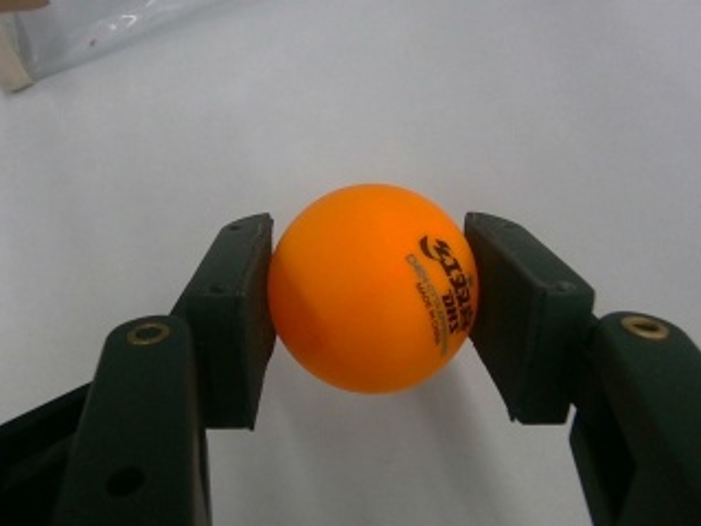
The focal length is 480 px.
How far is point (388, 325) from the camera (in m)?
0.08
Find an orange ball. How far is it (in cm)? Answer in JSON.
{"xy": [371, 279], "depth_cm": 8.5}
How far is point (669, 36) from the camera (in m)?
0.16
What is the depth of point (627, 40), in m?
0.16
